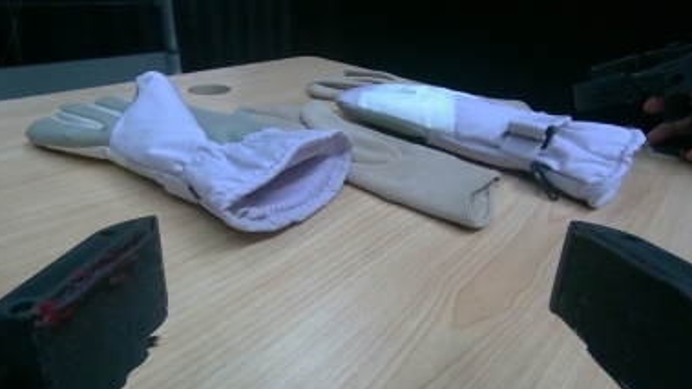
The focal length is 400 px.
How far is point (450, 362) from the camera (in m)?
0.16
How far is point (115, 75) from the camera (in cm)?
103.0
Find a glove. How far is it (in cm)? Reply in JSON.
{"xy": [576, 154], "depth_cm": 27.4}
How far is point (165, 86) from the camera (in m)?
0.30
